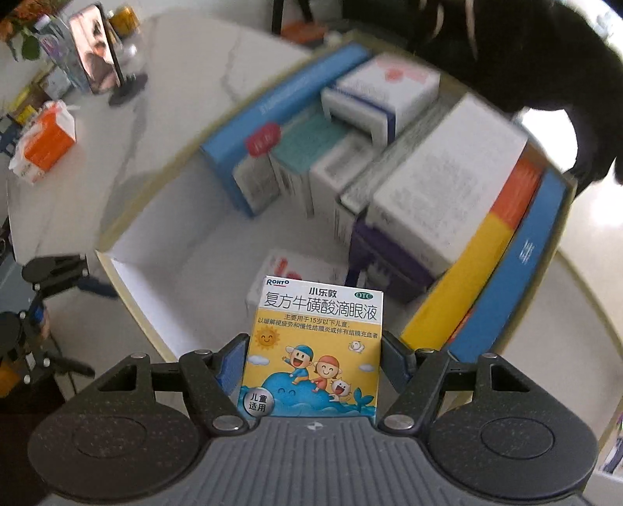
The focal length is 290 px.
distance camera point (350, 130)
Roughly 22.5 centimetres.
distance camera point (203, 81)
Roughly 36.9 centimetres.
distance camera point (195, 117)
Roughly 35.0 centimetres.
distance camera point (379, 174)
Roughly 20.8 centimetres.
distance camera point (81, 149)
Roughly 35.9 centimetres.
distance camera point (283, 28)
Roughly 81.4 centimetres.
